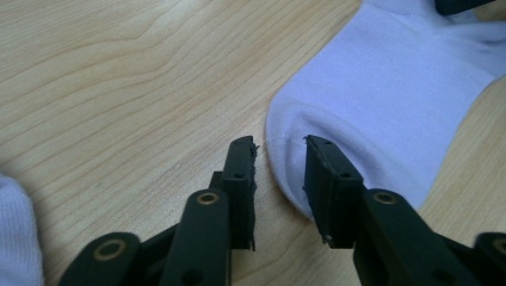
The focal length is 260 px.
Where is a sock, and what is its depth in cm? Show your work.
Location: (380, 95)
Edge pixels: (311, 59), (448, 146)
Size in pixels = √((448 − 311)² + (146 − 59)²) = 162 px
Real size ≈ 8.3 cm
Distance from the camera = focal length × real size ÷ size in pixels = 260 × 8.3 ÷ 162 = 13.3 cm
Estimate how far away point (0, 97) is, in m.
0.117
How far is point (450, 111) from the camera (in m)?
0.138
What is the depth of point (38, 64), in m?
0.126
